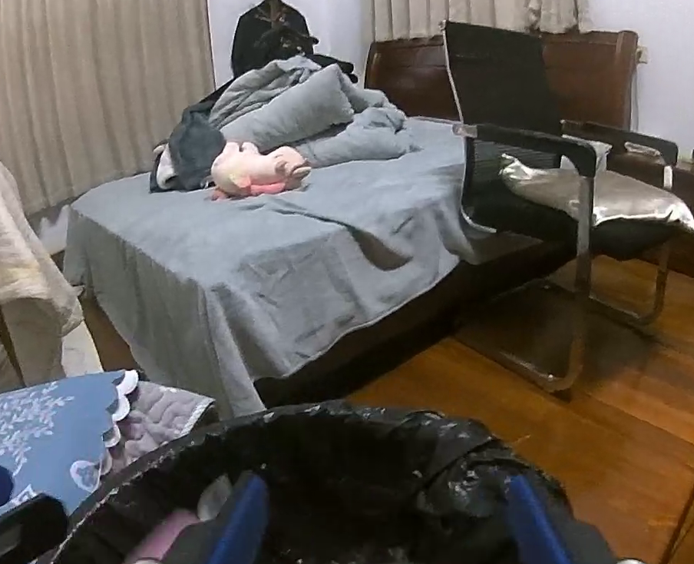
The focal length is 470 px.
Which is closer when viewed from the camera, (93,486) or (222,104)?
(93,486)

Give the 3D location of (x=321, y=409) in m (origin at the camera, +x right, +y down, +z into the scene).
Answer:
(-0.019, 0.089, 0.325)

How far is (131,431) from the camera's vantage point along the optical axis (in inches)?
17.87

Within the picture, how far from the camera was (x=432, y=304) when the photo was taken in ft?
4.195

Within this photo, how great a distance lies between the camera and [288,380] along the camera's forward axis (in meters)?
1.015

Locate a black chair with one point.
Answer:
(542, 169)

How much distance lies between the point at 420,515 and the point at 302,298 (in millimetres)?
737

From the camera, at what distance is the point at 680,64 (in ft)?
5.295

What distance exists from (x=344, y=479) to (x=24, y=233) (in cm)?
72.2

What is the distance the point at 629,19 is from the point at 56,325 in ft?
8.167

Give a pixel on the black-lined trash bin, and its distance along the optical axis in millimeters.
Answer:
(358, 419), 315 millimeters

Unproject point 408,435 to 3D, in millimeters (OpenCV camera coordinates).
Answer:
(40, 100, 294)

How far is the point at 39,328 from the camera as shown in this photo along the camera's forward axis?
717 millimetres

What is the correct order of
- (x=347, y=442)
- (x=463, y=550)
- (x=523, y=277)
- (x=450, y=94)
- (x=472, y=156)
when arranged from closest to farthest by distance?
(x=463, y=550)
(x=347, y=442)
(x=472, y=156)
(x=523, y=277)
(x=450, y=94)

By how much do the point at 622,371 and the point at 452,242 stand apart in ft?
1.959

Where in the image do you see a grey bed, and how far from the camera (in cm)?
(296,261), 96.7 cm

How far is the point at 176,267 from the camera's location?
0.946m

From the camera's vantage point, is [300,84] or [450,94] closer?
[300,84]

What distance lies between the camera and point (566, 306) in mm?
1449

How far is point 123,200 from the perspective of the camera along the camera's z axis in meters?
1.705
